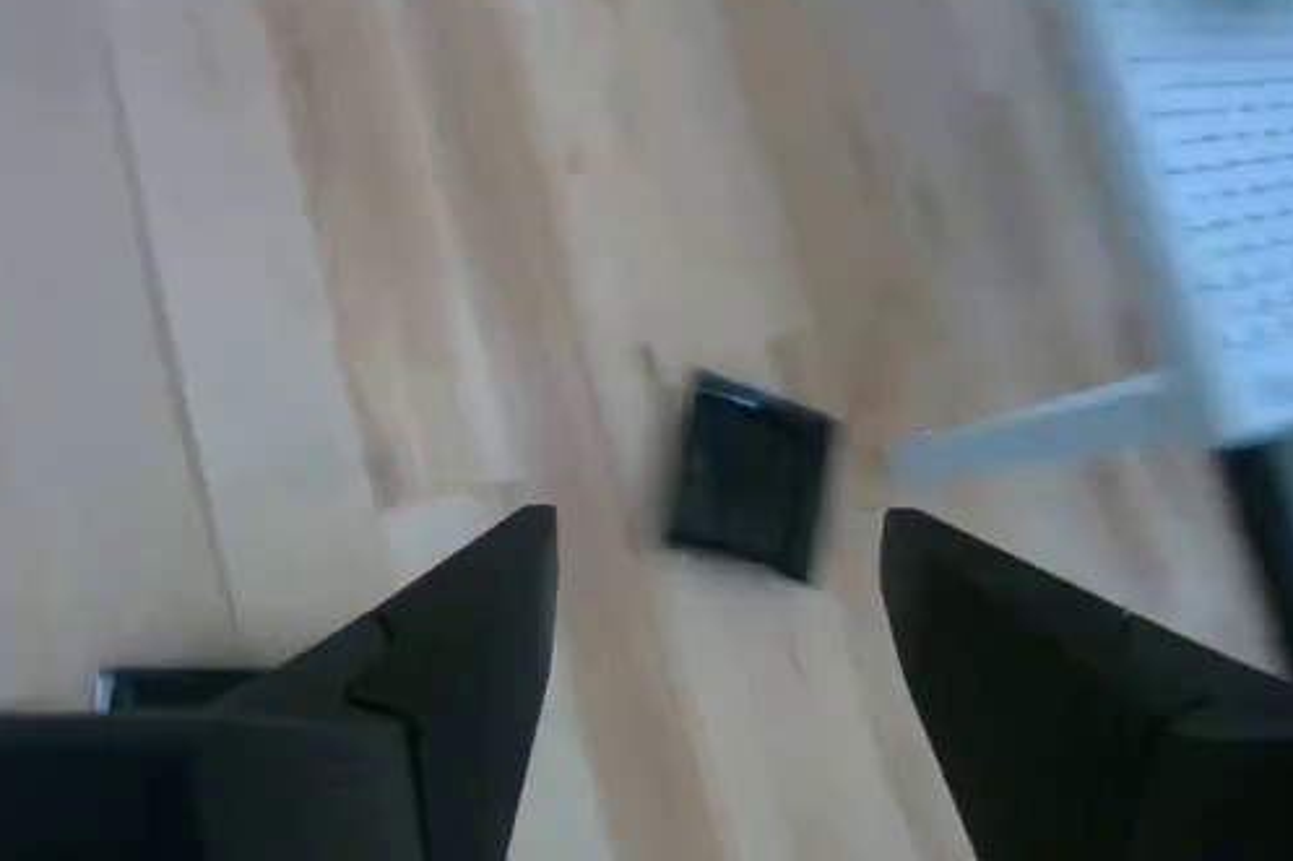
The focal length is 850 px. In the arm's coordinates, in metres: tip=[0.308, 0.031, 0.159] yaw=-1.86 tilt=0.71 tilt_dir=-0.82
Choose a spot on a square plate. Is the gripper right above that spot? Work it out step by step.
Square plate: at (750, 477)
Spot straight below the gripper: (454, 577)
Gap right in the picture ≈ 0.100 m
Gap up in the picture ≈ 0.035 m
Picture right, in the arm's axes = (cos(yaw), sin(yaw)) = (cos(-1.86), sin(-1.86)) = (-0.285, -0.958)
Picture up, in the arm's axes = (-sin(yaw), cos(yaw)) = (0.958, -0.285)
Move = gap right · picture right + gap up · picture up = 0.100 · (-0.285, -0.958) + 0.035 · (0.958, -0.285) = (0.005, -0.106) m
New position = tip + move = (0.308, 0.031) + (0.005, -0.106) = (0.313, -0.075) m
Distance to move = √(0.005² + (-0.106)²) = 0.106 m
Lined up (within 0.02 m)? 0.106 ≥ 0.02, so no
